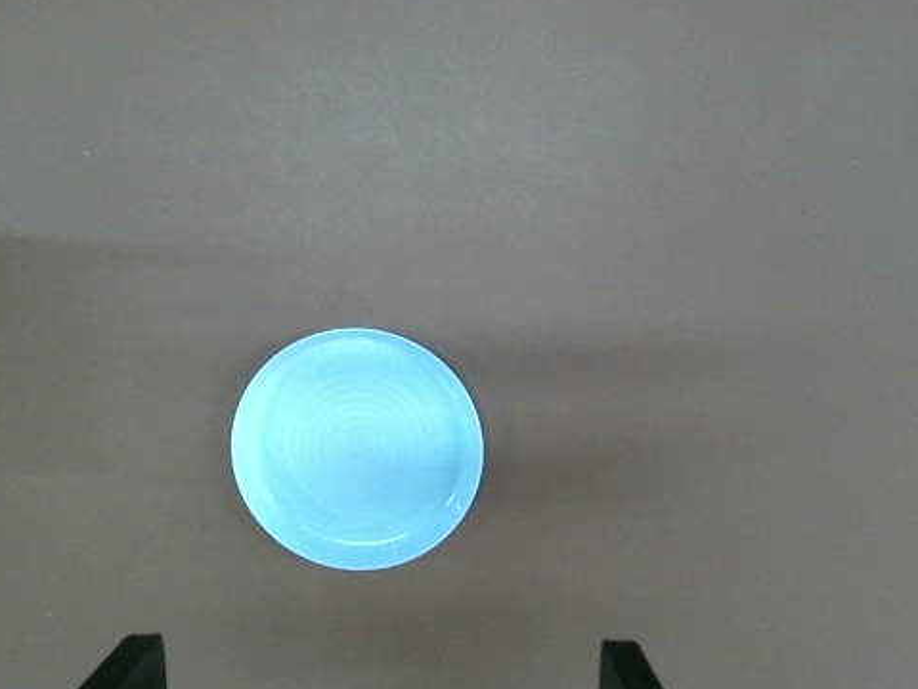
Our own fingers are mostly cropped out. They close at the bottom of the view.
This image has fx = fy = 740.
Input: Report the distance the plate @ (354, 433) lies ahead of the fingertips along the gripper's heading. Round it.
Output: Something like 40 cm.
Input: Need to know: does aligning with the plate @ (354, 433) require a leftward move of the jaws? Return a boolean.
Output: True
